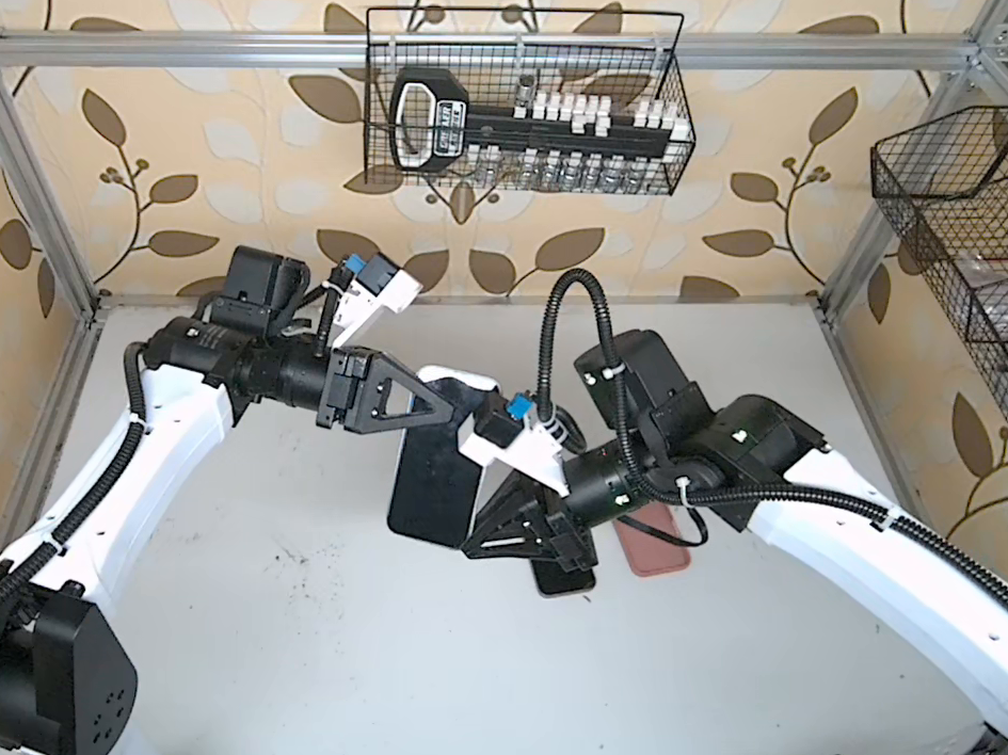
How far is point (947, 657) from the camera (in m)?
0.449
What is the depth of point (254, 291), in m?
0.630
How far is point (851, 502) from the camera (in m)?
0.470
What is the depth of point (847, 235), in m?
1.162
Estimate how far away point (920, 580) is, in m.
0.452
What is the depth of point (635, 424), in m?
0.580
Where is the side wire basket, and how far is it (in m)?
(995, 210), 0.879 m
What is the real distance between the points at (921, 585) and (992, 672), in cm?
5.2
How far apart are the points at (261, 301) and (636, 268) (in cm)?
75.5
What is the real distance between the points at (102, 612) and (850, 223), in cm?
113.4
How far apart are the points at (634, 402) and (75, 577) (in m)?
0.389
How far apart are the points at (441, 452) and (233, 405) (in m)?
0.194
